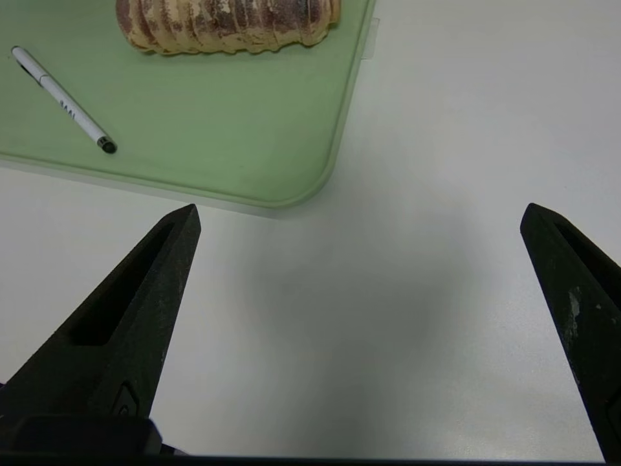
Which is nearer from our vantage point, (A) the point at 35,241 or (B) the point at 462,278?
(B) the point at 462,278

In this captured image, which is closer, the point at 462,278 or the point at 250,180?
the point at 462,278

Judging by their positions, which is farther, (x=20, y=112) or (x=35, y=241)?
(x=20, y=112)

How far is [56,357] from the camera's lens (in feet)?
0.235

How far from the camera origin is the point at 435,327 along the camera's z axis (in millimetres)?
213

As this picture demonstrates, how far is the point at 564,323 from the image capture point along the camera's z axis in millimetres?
91

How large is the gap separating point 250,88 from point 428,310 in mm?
179

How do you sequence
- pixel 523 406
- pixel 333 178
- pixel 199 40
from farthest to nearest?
pixel 199 40
pixel 333 178
pixel 523 406

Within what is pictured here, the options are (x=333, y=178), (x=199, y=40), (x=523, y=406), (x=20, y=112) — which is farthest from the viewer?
(x=20, y=112)

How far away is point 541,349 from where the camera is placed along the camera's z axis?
0.199 meters

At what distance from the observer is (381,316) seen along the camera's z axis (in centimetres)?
22.1

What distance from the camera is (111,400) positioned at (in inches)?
2.78

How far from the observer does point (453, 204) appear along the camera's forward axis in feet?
0.743

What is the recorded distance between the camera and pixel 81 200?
0.955 ft

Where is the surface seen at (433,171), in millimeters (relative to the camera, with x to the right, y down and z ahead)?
(69, -34, 234)

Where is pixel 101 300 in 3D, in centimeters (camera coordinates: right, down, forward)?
(-4.2, 1.4, 8.5)

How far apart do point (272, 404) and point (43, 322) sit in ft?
0.540

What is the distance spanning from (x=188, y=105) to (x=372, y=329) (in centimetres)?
19.0

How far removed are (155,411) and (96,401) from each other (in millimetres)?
199

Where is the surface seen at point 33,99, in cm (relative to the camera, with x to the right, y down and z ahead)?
(-21.0, -10.1, 32.3)

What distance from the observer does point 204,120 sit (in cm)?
27.9

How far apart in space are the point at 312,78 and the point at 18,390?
0.784ft

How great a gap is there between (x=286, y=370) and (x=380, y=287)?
0.068m
